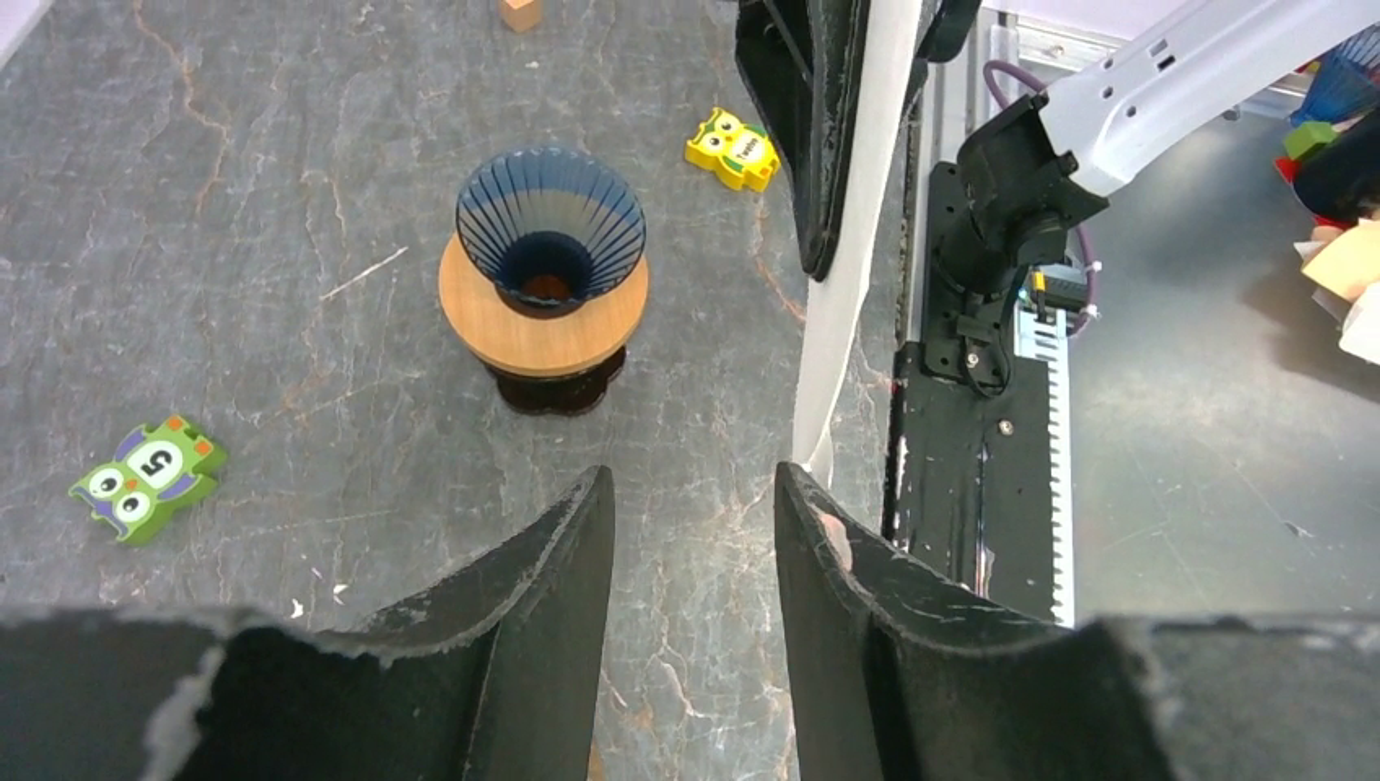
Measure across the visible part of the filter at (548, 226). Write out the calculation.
Physical size ≈ 9.0 cm
Edge pixels: (490, 281), (609, 170)
Size in the image = √((609 - 490)² + (281 - 170)²) = 163 px
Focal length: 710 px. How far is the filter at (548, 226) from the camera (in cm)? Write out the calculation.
Depth = focal length · physical size / size in the image = 710 · 9.0 / 163 = 39.2 cm
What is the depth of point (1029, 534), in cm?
48.3
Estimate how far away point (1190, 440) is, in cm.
52.8
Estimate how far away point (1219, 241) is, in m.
0.605
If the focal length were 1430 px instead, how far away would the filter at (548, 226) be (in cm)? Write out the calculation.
Depth = focal length · physical size / size in the image = 1430 · 9.0 / 163 = 79.0 cm
